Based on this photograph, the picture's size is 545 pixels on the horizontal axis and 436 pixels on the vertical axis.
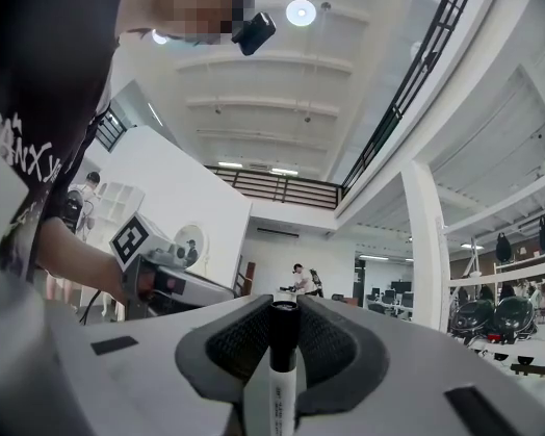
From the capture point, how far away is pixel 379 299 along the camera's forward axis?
4716mm

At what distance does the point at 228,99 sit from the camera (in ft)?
15.478

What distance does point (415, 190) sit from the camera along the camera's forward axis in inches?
45.89

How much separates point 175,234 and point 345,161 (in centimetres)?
575.0

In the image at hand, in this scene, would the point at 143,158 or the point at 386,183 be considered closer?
the point at 386,183

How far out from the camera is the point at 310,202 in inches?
157.44

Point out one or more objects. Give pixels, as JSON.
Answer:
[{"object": "white marker", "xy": [277, 394]}]

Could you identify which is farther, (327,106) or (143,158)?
(327,106)

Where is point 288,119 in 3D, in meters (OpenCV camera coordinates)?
(0.533, -3.528, 5.077)

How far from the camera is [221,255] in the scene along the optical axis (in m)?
1.976

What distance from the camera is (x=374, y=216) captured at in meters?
3.095

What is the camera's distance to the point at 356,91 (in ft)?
10.242

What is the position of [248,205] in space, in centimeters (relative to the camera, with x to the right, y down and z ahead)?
(-34.8, -17.8, 222.5)

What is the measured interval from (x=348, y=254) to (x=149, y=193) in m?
5.241

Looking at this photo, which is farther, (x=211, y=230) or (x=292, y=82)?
(x=292, y=82)

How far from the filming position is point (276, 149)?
6.569 meters

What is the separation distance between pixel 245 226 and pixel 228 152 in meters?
6.409

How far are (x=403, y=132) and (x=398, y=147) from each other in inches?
9.02
